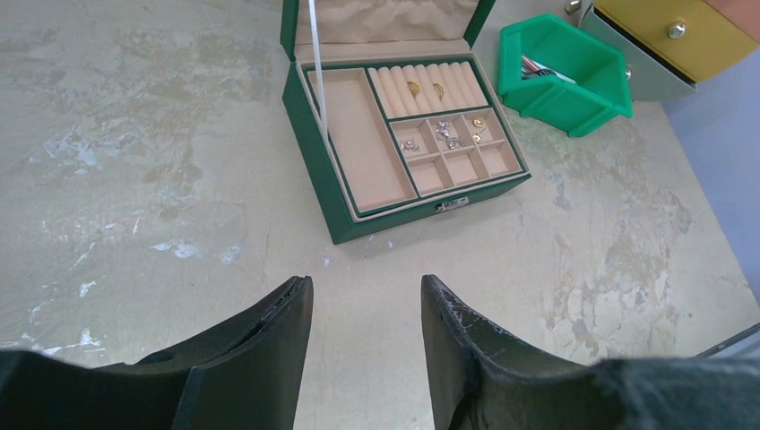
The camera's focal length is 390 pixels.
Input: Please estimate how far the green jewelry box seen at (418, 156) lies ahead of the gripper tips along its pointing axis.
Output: 225 mm
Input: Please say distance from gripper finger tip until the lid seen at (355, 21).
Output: 313 mm
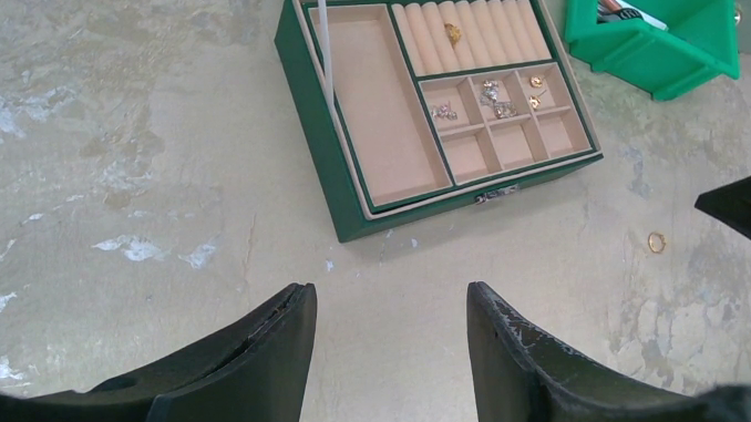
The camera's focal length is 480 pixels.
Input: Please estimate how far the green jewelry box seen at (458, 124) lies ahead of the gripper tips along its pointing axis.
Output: 225 mm
